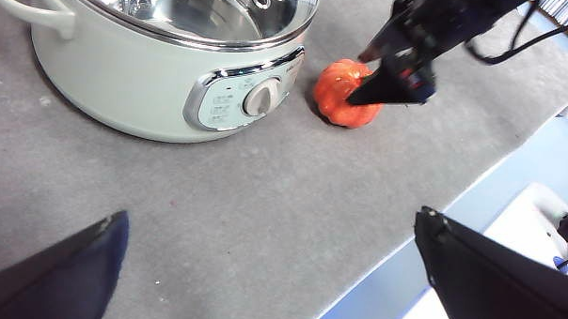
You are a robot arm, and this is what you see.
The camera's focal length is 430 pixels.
**Question:** Which direction, left or right, do you sweep the orange pumpkin to get it farther from the gripper, as the camera sees it?
**Answer:** right

**Question:** Would a rule saying the gripper must be to the left of the orange pumpkin, in the camera's view, be satisfied?
**Answer:** yes

